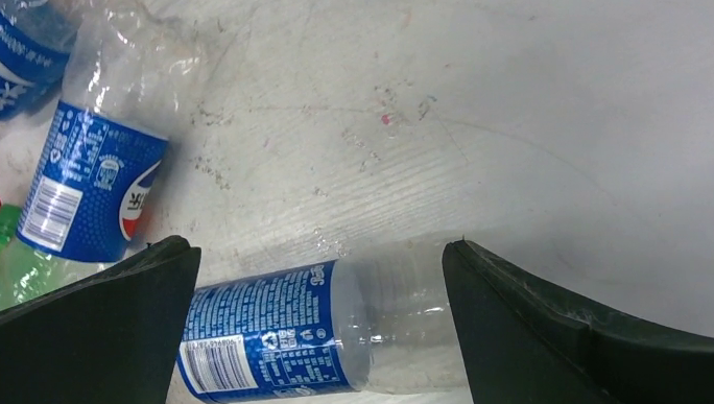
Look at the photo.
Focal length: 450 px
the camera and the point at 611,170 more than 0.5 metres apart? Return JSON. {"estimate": false}
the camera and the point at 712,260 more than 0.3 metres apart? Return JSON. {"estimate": false}
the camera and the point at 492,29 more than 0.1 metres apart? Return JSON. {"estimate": true}
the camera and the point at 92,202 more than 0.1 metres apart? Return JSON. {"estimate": true}
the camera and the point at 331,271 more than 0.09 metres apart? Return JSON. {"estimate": true}
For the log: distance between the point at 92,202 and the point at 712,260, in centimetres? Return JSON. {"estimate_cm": 29.1}
